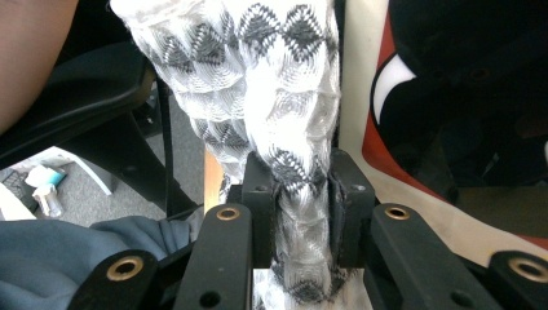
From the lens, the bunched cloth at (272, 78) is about 75 millimeters away.
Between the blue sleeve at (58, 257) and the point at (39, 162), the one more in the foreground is the blue sleeve at (58, 257).
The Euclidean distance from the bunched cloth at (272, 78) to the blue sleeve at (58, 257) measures 304 millimeters.
